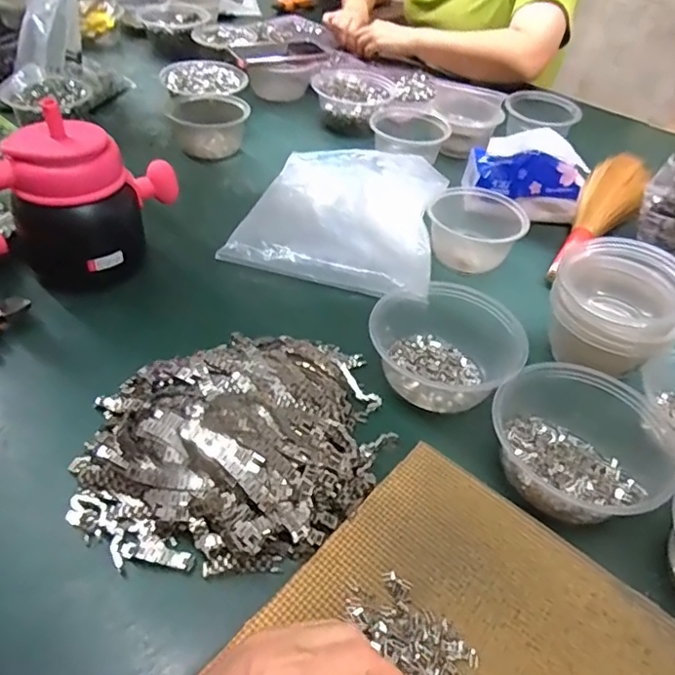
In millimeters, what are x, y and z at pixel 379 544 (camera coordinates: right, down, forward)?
(30, 147, 396)

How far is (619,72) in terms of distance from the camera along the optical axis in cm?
169.3

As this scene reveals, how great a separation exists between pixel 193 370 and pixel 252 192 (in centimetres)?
37.6

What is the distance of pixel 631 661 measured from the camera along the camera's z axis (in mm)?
355

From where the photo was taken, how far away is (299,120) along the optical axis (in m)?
0.901

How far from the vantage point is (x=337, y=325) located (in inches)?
24.44

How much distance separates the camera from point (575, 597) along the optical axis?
381mm

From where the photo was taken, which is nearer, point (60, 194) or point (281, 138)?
point (60, 194)

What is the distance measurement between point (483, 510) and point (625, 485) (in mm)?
118

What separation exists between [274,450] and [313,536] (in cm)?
6.6

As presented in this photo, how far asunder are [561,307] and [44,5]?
814mm

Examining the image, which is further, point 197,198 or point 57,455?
point 197,198

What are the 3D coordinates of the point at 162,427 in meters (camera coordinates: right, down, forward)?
(-0.130, 0.067, 0.413)

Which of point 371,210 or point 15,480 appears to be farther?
point 371,210

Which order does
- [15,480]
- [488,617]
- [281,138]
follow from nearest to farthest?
1. [488,617]
2. [15,480]
3. [281,138]

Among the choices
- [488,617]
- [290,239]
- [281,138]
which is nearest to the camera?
[488,617]

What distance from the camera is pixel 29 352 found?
0.525 meters

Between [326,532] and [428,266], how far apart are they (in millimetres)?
329

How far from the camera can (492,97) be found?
836mm

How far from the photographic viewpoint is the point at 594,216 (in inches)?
27.57

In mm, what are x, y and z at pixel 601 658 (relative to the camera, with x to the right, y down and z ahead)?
(168, 204, 355)

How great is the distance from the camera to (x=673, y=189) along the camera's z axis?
0.634m

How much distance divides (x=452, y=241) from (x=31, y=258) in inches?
18.04
